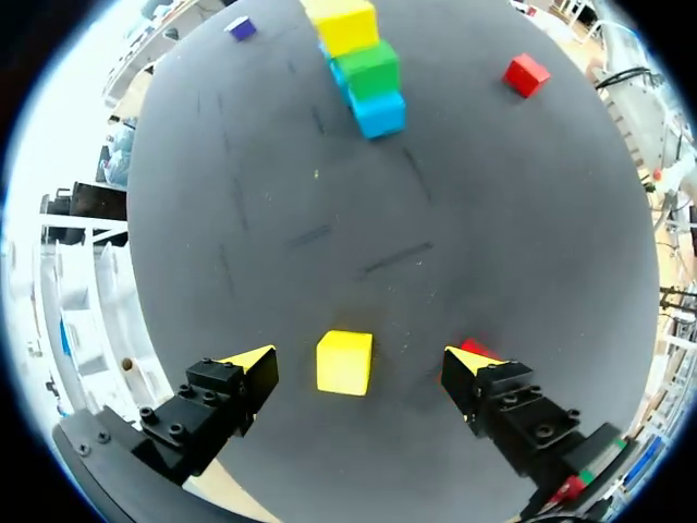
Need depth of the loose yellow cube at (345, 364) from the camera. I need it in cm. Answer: Roughly 12.5 centimetres from the viewpoint.
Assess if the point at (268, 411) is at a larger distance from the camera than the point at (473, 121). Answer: yes
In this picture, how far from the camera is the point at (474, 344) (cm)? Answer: Approximately 13.9 centimetres.
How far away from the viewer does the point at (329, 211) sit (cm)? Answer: Maybe 15.2 centimetres.
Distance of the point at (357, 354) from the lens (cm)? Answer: Close to 12.5 centimetres.
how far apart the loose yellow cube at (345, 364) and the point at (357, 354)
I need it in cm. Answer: Just about 1.0 centimetres.
